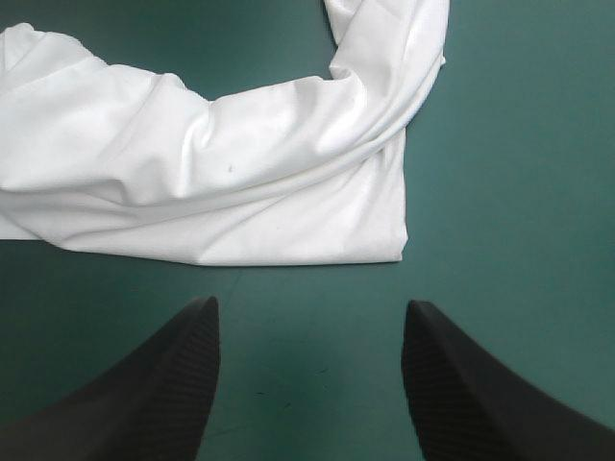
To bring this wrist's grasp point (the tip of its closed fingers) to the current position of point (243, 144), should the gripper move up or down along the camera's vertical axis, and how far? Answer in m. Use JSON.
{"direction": "up", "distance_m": 0.076}

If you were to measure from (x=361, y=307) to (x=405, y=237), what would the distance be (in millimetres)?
60

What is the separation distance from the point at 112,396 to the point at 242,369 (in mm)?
258

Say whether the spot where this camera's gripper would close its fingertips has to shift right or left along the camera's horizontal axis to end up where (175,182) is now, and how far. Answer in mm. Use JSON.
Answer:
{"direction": "left", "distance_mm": 85}

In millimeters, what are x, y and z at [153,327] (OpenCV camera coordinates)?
(-104, 81, 324)

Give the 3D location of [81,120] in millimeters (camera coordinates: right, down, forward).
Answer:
(-150, -58, 318)

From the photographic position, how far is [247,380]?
31.9 cm

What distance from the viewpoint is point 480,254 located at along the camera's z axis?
353 millimetres

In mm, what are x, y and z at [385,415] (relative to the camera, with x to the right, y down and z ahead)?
(53, 138, 318)

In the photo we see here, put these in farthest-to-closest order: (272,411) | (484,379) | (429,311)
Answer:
(272,411) > (429,311) > (484,379)

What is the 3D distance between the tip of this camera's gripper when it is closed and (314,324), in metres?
0.215

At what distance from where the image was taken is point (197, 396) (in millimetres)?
102

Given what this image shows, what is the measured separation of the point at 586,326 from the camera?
34.2cm

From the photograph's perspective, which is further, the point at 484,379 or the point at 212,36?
the point at 212,36

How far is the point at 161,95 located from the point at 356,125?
0.134 m

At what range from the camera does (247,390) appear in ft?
1.042

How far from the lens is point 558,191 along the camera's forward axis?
1.220 feet

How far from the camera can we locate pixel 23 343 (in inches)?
12.41

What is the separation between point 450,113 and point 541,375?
0.205 metres

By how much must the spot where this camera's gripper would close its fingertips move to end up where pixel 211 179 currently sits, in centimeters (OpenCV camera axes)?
(-6.3, -5.1, 18.8)

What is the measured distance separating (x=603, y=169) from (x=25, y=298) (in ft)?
1.440

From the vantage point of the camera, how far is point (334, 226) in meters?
0.342

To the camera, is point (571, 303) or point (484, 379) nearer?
point (484, 379)

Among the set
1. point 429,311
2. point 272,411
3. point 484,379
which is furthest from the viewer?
point 272,411

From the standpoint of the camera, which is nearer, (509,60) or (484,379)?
(484,379)

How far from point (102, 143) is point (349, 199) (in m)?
0.174

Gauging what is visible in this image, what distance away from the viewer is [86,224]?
324 mm
